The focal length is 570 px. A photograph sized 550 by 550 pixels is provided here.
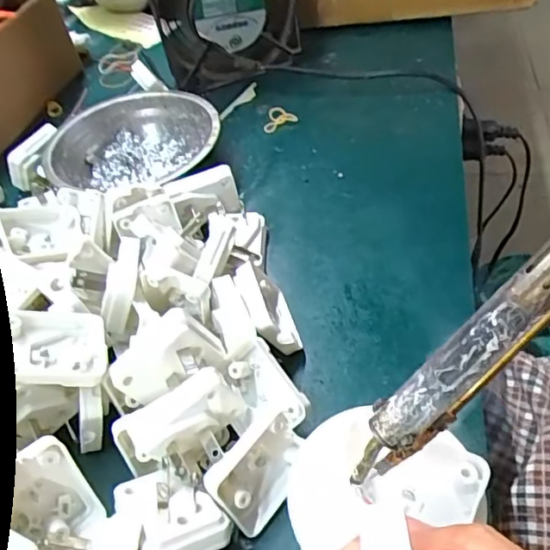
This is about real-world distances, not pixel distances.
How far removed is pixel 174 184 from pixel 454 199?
181 millimetres

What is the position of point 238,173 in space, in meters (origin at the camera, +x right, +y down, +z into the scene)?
(-0.027, -0.075, 0.425)

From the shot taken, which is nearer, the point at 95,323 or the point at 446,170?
the point at 95,323

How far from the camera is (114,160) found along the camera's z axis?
1.392 feet

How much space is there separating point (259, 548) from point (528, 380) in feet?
0.619

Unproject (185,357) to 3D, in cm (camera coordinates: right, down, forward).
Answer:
(-4.2, 3.9, 26.9)

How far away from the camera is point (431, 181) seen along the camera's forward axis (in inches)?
15.46

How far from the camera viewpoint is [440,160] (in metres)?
0.406

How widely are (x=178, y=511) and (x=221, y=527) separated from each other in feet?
0.062

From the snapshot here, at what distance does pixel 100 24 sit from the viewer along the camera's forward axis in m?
0.629

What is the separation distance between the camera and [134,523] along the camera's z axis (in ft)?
0.763

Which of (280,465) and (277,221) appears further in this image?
(277,221)

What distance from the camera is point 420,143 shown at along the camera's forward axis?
42.5 centimetres

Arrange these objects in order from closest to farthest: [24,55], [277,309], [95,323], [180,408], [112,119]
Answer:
1. [180,408]
2. [95,323]
3. [277,309]
4. [112,119]
5. [24,55]

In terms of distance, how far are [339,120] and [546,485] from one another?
0.306 meters

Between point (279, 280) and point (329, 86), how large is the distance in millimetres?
209

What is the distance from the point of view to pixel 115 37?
613 millimetres

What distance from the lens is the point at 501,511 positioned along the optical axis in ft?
0.947

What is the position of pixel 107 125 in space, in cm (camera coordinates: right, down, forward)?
(-13.4, -12.0, 45.7)

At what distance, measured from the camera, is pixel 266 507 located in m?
0.261

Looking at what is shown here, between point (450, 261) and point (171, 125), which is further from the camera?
point (171, 125)

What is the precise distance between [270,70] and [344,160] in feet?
0.427

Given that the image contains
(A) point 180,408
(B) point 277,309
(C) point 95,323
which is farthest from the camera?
(B) point 277,309
